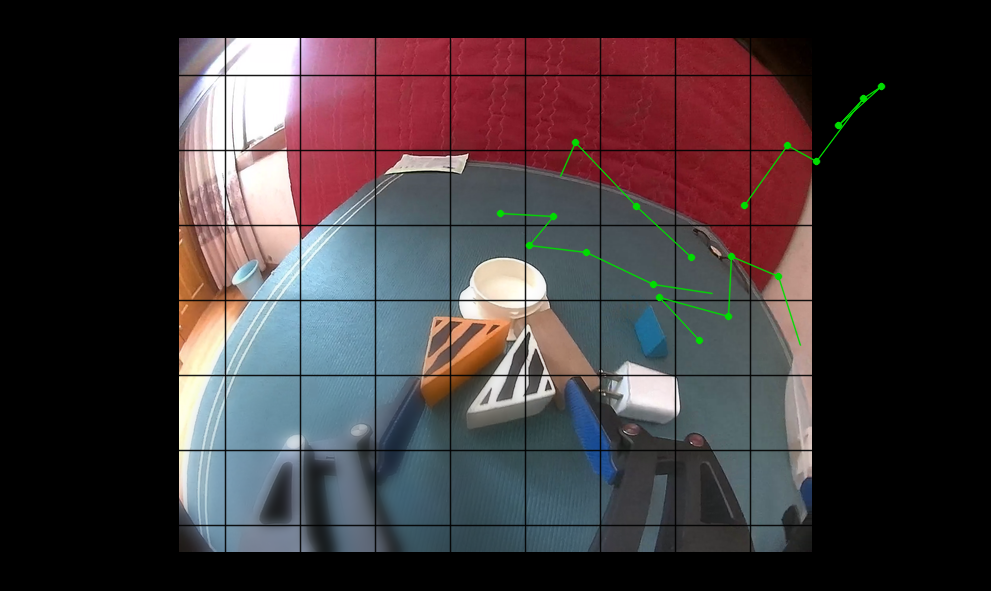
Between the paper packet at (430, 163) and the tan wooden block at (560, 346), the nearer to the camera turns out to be the tan wooden block.
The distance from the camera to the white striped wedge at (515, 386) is 10.6cm.
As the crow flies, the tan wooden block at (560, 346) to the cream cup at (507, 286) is 5.4cm.
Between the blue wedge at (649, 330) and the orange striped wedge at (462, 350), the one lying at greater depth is the blue wedge.
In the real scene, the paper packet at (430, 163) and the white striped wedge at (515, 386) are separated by 44.0cm, point to point.
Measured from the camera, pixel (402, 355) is 14.3cm away.
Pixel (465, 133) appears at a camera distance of 40.6cm.
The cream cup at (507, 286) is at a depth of 16.4cm.
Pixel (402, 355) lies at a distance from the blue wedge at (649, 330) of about 17.2cm.
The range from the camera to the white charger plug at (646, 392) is 11.7cm.
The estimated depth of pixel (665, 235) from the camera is 31.7cm.
